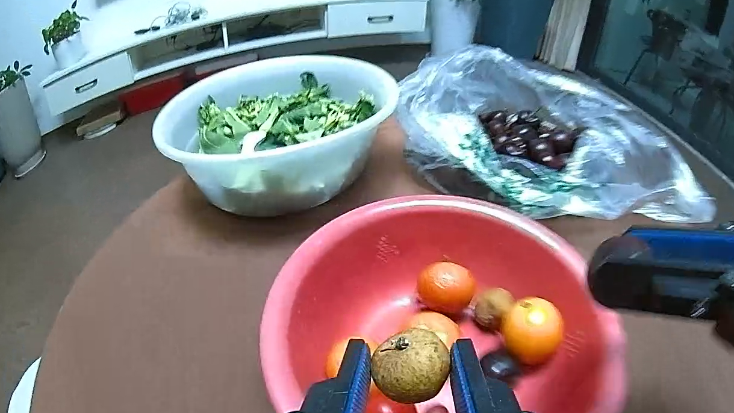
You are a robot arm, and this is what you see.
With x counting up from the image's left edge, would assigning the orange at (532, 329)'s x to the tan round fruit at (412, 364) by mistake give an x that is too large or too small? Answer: too large
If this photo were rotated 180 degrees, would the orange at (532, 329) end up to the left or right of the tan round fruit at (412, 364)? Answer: left
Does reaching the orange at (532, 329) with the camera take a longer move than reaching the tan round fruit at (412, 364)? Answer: yes
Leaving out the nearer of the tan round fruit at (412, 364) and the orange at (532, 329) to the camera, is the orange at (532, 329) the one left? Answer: yes
